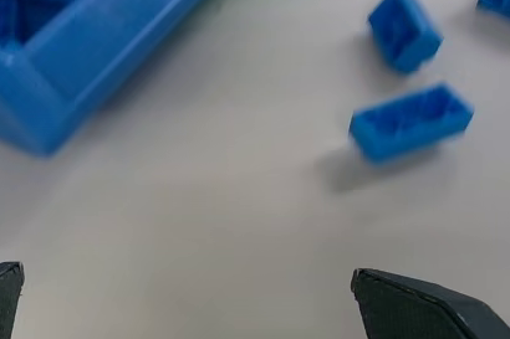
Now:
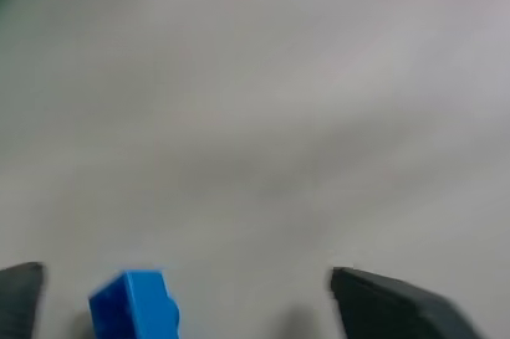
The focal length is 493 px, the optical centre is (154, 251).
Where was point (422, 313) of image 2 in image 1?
on the gripper
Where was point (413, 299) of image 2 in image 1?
on the gripper
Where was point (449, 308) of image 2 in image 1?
on the gripper
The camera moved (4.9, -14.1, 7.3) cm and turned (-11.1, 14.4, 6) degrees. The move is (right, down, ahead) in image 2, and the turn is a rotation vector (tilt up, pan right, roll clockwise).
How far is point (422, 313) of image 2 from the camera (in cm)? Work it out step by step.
In image 1: it moves with the camera, so can't triangulate
Estimated depth ≈ 7.1 cm
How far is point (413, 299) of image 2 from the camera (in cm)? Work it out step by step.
In image 1: it moves with the camera, so can't triangulate
Estimated depth ≈ 7.5 cm
